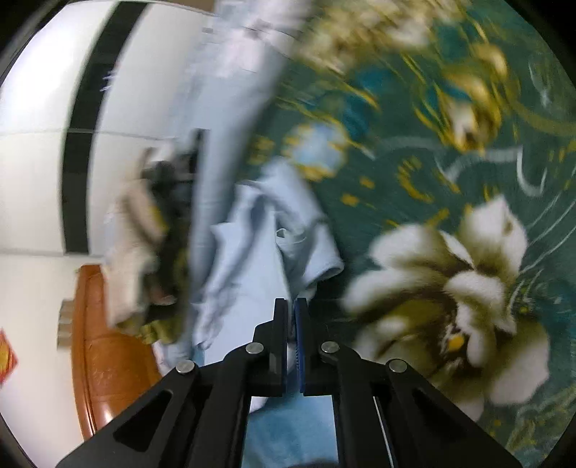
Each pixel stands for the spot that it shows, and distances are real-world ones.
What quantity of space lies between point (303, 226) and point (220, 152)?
0.633ft

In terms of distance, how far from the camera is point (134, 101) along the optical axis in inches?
31.85

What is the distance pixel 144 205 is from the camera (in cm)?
33.9

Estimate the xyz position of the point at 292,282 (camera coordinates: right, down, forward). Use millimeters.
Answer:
(6, 27, 185)

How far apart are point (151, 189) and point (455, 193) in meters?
0.408

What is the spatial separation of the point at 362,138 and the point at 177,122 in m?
0.826

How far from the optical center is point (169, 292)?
370mm

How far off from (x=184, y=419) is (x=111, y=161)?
61.13 inches

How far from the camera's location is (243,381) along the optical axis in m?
0.063

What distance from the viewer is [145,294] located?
341 mm

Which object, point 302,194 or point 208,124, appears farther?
point 208,124

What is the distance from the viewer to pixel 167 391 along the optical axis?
56 millimetres

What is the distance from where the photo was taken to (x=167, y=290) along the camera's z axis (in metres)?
0.367

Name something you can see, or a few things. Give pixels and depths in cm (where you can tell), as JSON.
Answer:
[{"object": "dark green floral blanket", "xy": [449, 179], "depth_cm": 10.9}, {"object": "brown wooden headboard", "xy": [104, 356]}, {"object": "short sleeve", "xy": [317, 259], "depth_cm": 17.2}]

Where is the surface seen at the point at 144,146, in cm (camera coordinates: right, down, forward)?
(-87.8, -63.9, 106.8)

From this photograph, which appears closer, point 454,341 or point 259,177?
point 454,341

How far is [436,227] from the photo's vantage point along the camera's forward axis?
0.389 feet

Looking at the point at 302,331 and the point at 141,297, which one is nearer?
the point at 302,331
